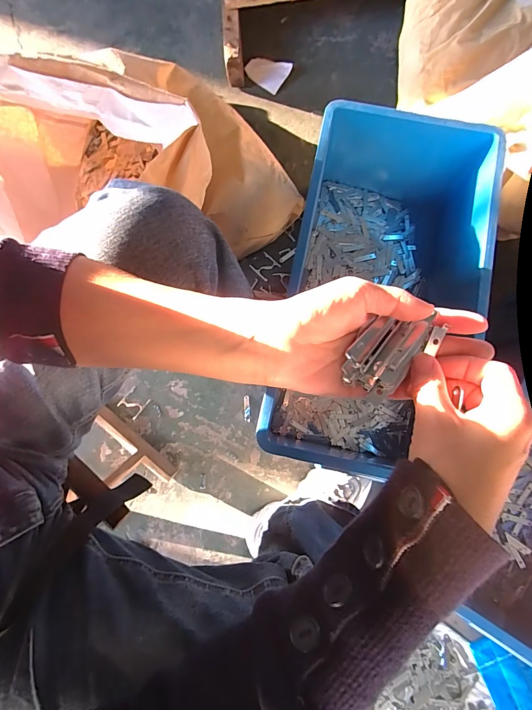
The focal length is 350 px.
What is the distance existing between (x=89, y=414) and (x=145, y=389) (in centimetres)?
37.3

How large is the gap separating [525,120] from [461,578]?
787 millimetres

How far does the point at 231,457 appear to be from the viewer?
705 mm

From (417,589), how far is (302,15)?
3.934 ft

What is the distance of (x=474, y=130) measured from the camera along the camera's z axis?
1.956ft

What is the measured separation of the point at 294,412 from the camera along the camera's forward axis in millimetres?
699

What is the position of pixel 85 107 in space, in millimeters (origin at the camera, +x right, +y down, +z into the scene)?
(-207, -284, 404)

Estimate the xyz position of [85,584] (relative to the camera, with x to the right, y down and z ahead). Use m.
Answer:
(-0.155, 0.197, 0.303)

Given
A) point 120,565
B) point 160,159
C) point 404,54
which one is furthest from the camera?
point 404,54

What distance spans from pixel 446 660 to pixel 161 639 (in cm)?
65.0

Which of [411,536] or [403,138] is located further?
[403,138]

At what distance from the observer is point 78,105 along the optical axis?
0.402 metres

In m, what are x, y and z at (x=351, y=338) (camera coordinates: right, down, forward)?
(0.056, -0.011, 0.230)

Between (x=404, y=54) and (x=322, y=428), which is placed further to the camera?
(x=404, y=54)

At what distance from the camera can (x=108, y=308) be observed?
0.716ft

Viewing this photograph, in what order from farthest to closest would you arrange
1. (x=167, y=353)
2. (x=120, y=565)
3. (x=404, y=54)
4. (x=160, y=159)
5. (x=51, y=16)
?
1. (x=51, y=16)
2. (x=404, y=54)
3. (x=160, y=159)
4. (x=120, y=565)
5. (x=167, y=353)

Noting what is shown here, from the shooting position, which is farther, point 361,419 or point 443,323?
point 361,419

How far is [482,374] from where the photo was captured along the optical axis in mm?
217

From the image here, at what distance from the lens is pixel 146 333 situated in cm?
21.7

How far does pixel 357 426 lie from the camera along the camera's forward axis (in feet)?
2.244

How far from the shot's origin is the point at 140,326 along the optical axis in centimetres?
21.7

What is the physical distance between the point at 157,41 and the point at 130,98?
2.335 ft

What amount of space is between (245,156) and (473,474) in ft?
2.343
